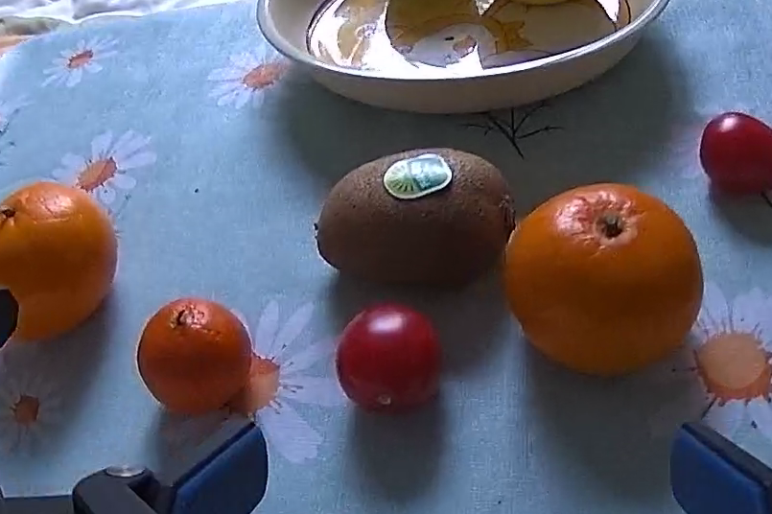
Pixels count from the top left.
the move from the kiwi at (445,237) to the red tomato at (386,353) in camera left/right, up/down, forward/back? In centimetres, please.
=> left 1.6 centimeters, then down 3.3 centimeters, then back 2.3 centimeters
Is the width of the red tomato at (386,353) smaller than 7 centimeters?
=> yes
